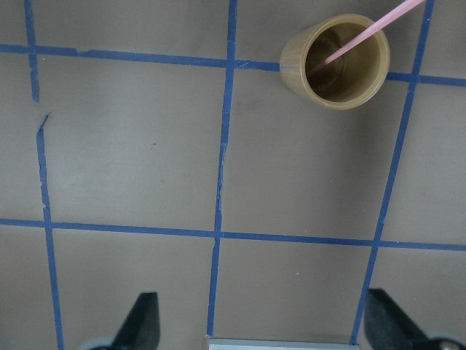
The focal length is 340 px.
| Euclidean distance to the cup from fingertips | 11.8 in. |
